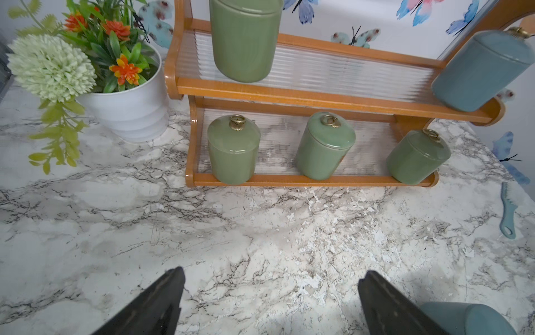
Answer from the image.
- Please report the distance between the fingertips and the sage green canister at (246, 21).
- about 200 mm
- Please report the distance between the fingertips and the blue jar at (478, 71).
- about 342 mm
- Please report the distance between the fingertips and the flower pot at (131, 112).
- about 295 mm
